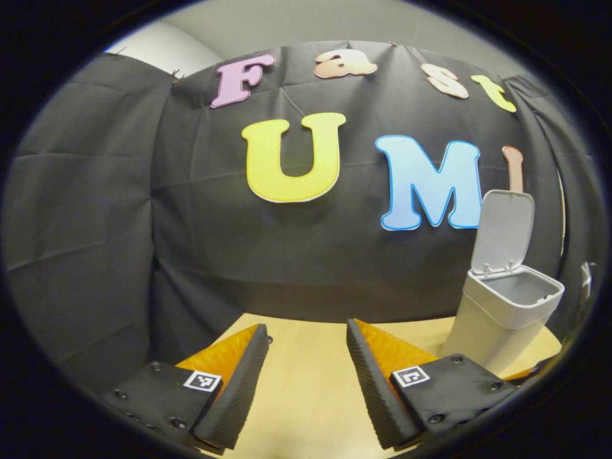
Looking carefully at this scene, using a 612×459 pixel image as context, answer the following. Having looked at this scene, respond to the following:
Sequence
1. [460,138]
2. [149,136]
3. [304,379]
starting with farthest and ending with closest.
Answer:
[149,136]
[460,138]
[304,379]

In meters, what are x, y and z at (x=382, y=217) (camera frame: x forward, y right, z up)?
(0.598, 0.235, 0.042)

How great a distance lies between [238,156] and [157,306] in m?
0.886

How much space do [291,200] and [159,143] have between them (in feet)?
2.540

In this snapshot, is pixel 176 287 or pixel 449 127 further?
pixel 176 287

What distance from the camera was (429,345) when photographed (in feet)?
1.456

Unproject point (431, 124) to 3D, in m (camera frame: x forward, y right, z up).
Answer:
(0.551, 0.459, 0.439)

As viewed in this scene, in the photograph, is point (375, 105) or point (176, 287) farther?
point (176, 287)

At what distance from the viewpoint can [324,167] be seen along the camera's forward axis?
61.6 centimetres

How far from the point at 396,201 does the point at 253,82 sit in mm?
784

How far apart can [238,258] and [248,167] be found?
36.3 centimetres

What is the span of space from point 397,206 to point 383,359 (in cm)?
57.8

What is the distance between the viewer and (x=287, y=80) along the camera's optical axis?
2.030ft

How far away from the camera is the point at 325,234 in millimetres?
633

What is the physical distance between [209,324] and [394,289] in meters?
0.775

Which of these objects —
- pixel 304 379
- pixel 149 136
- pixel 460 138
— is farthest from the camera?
pixel 149 136

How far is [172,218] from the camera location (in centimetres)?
72.3

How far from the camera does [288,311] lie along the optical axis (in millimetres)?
671

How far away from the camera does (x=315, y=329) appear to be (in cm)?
61.9

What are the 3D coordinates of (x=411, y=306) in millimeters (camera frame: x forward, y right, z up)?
(602, 373, -303)

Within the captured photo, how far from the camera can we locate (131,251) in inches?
24.08

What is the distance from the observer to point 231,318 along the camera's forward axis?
713mm

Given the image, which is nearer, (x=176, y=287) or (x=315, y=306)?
(x=315, y=306)
